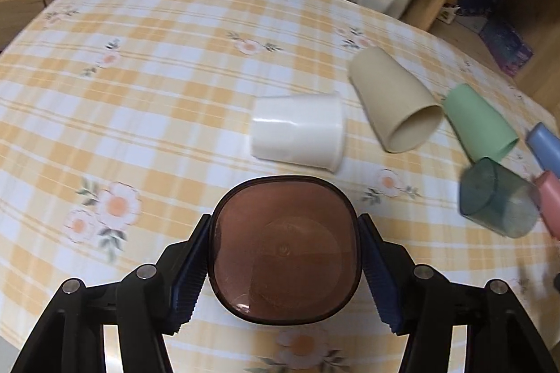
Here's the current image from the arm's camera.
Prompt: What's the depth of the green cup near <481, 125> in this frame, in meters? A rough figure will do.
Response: I'd estimate 0.27 meters.

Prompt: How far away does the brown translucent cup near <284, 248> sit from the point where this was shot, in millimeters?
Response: 94 millimeters.

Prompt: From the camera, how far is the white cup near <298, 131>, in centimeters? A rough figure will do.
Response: I'd estimate 20 centimeters.

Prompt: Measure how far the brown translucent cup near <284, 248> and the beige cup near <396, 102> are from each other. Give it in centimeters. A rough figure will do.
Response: ~19 centimeters

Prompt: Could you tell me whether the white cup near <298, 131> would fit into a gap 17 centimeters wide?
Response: yes

